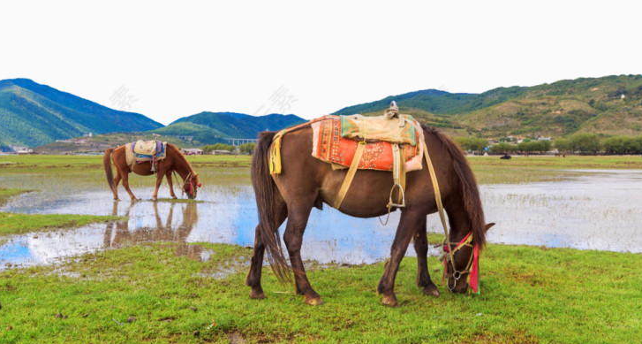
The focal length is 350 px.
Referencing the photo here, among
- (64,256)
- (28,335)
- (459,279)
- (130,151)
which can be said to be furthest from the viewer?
(130,151)

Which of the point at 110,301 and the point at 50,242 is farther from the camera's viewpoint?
the point at 50,242

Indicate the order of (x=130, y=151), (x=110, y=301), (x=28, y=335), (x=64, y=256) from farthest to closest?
(x=130, y=151), (x=64, y=256), (x=110, y=301), (x=28, y=335)

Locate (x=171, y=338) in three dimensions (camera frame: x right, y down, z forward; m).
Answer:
(-1.51, 1.68, 3.55)

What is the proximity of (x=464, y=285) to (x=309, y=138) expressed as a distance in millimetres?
3061

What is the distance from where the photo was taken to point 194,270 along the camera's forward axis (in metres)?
5.87

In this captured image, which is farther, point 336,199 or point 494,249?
point 494,249

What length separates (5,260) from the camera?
6231 mm

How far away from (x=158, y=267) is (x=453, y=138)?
528cm

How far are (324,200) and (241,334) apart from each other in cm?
206

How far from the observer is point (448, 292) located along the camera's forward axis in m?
5.22

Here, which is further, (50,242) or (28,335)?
(50,242)

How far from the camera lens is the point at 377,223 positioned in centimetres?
1091

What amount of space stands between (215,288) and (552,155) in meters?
92.5

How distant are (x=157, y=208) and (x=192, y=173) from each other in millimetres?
2347

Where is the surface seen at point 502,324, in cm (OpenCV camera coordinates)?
(204, 171, 402)

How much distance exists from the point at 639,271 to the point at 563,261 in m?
1.05

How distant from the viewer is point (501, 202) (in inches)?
577

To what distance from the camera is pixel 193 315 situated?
13.1 feet

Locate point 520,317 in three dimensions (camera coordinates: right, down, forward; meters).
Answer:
(2.37, 1.72, 4.24)

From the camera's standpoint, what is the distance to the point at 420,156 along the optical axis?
15.6 feet

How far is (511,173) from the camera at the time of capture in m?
31.2

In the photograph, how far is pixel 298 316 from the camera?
4.17 meters
